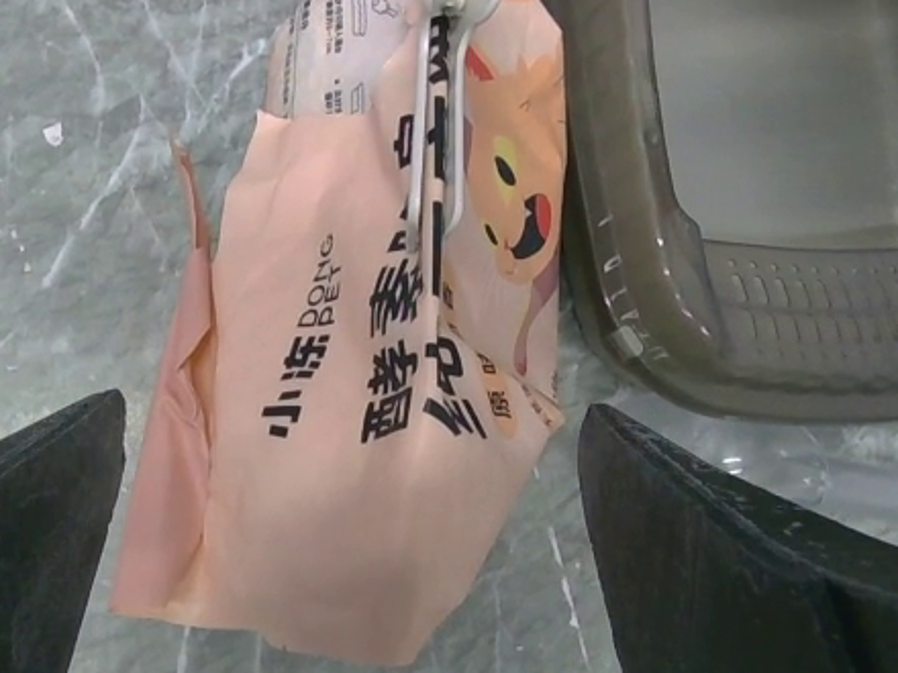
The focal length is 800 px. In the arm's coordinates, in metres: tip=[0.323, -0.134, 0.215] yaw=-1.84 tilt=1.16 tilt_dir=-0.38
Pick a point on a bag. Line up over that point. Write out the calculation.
Bag: at (354, 417)
Where the gripper would land: (305, 446)
Gap right in the picture ≈ 0.011 m
Gap up in the picture ≈ 0.006 m
Picture right, in the arm's axes = (cos(yaw), sin(yaw)) = (cos(-1.84), sin(-1.84)) = (-0.266, -0.964)
Picture up, in the arm's axes = (-sin(yaw), cos(yaw)) = (0.964, -0.266)
Move = gap right × picture right + gap up × picture up = 0.011 × (-0.266, -0.964) + 0.006 × (0.964, -0.266) = (0.003, -0.012) m
New position = tip + move = (0.323, -0.134) + (0.003, -0.012) = (0.326, -0.146) m
Distance to move = √(0.003² + (-0.012)²) = 0.012 m
Lined up before moving (within 0.02 m)? 0.012 < 0.02, so yes
